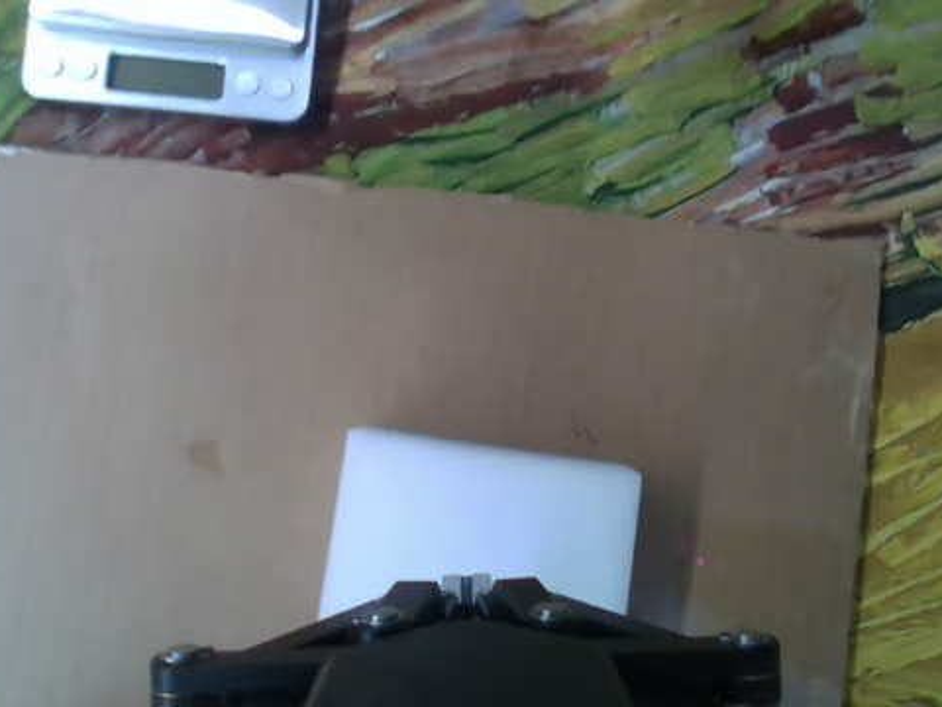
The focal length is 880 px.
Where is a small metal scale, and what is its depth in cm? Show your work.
Location: (212, 57)
Endpoints: (24, 60), (313, 60)
Size in pixels = 313 - 24 = 289 px
Physical size ~ 10.5 cm
Depth = focal length * physical size / size in pixels = 880 * 10.5 / 289 = 32.0 cm
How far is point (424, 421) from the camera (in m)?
0.323
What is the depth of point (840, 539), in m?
0.325
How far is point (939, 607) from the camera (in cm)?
32.6
